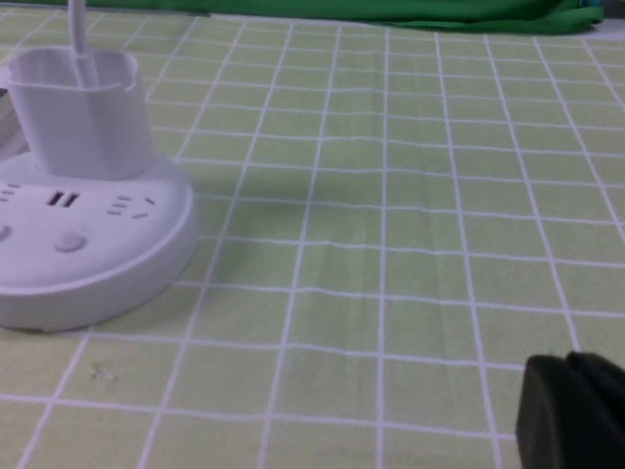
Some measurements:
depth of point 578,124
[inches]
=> 18.2 inches
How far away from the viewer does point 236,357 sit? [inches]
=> 11.2 inches
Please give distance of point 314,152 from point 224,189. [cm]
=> 7.5 centimetres
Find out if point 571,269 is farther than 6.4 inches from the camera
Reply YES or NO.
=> YES
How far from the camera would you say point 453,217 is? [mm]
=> 370 millimetres
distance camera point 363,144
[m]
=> 0.437 metres
